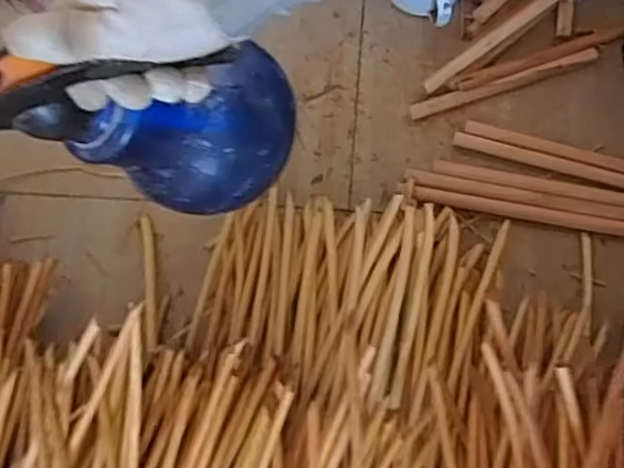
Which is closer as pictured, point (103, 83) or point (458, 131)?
point (103, 83)

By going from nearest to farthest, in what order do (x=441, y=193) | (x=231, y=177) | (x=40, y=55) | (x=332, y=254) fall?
(x=40, y=55)
(x=231, y=177)
(x=332, y=254)
(x=441, y=193)

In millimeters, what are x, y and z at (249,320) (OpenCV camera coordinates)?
(-53, 74, 643)

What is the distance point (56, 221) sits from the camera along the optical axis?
2.358 feet

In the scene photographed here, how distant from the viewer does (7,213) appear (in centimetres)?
71.7

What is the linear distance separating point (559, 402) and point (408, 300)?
143 mm

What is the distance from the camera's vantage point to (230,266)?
2.194 ft

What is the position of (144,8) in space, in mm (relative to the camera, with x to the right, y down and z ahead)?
(-83, -113, 341)

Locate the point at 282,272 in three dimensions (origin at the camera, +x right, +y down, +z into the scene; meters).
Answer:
(-0.025, 0.032, 0.645)

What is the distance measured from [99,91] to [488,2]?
0.479 metres

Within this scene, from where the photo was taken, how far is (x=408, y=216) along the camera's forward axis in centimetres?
59.8

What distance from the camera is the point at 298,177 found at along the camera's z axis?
0.705m

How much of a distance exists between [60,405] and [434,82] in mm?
443

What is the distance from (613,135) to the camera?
0.690 m

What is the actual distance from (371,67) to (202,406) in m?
0.390

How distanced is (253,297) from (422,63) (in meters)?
0.307

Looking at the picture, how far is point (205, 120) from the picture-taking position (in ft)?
1.555

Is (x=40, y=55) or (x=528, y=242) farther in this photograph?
(x=528, y=242)

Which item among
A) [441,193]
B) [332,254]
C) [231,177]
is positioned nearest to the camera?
[231,177]

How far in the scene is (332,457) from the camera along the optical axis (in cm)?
47.9

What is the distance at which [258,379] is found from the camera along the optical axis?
0.532 metres

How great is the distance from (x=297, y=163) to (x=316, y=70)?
115 mm
